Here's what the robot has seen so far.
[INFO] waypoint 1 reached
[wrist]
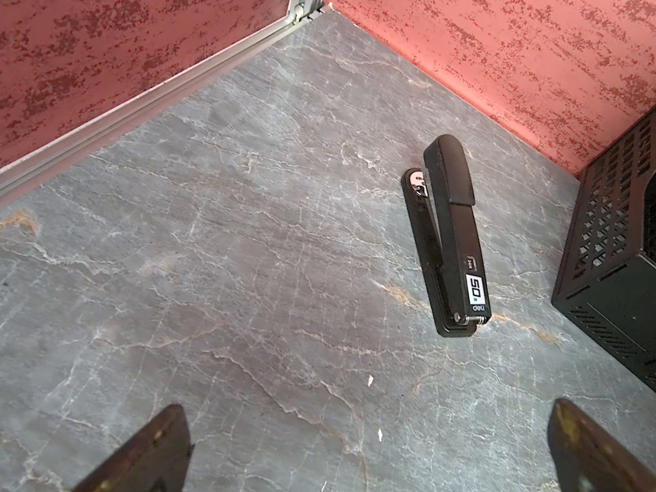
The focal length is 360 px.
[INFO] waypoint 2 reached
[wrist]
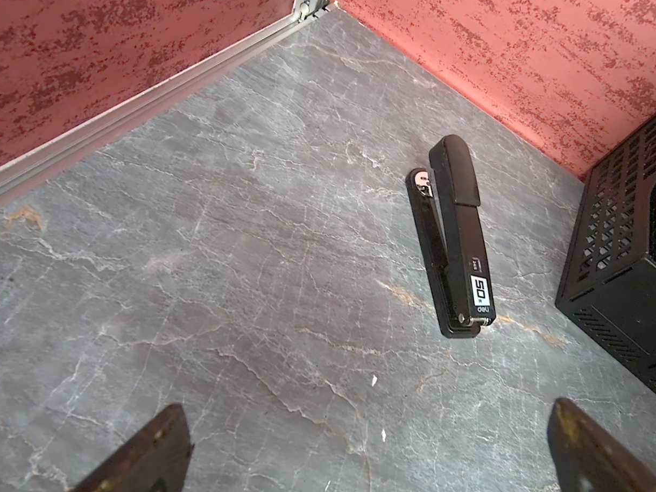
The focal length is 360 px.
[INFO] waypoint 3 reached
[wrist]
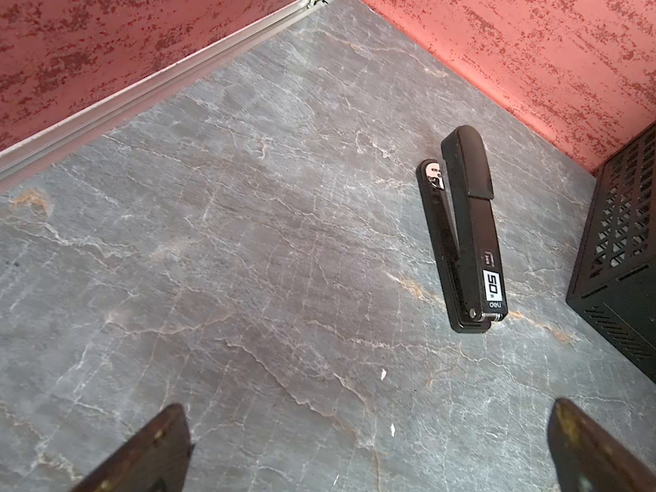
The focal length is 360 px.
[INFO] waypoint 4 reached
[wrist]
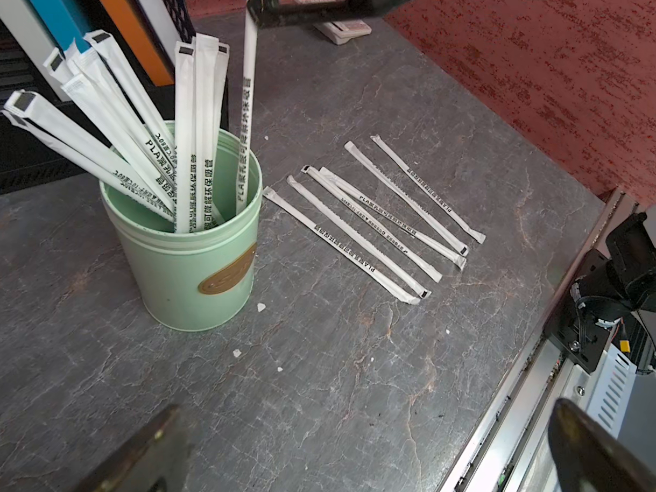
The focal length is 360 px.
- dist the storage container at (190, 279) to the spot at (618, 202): 753 mm
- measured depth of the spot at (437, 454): 362 mm
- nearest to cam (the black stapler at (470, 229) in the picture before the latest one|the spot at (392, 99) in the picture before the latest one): the black stapler at (470, 229) in the picture before the latest one
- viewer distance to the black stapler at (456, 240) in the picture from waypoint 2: 262 mm
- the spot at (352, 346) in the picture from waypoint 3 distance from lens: 237 mm
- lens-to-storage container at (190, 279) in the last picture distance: 292 mm
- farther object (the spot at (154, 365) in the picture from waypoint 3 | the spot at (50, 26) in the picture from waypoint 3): the spot at (50, 26) in the picture from waypoint 3
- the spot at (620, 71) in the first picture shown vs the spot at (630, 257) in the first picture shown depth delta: 121 mm
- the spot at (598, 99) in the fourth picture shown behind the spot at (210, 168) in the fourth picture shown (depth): 304 mm
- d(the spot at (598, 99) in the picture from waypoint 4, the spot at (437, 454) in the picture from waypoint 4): 646 mm
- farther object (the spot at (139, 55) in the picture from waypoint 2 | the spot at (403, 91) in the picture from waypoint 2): the spot at (403, 91) in the picture from waypoint 2
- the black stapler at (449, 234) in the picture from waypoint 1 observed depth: 265 mm
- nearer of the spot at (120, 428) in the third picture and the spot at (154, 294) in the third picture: the spot at (120, 428) in the third picture
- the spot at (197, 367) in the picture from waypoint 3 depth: 208 mm
